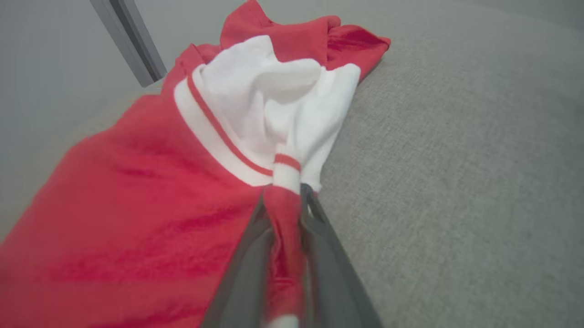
Query: What's the depth to the spot at pixel (44, 132)?
(A) 68 inches (B) 7 inches (C) 14 inches (D) 31 inches
Result: (C)
Query: What's the depth to the spot at pixel (65, 115)?
(A) 15 inches (B) 8 inches
Result: (A)
Query: What's the depth to the spot at pixel (80, 26)?
(A) 14 inches (B) 7 inches
Result: (A)
Query: What's the depth to the spot at pixel (87, 40)?
(A) 15 inches (B) 8 inches
Result: (A)
Query: What's the depth to the spot at pixel (125, 72)?
(A) 12 inches (B) 8 inches (C) 17 inches
Result: (C)
Query: What's the depth to the spot at pixel (138, 79)?
(A) 4 inches (B) 9 inches (C) 18 inches
Result: (C)
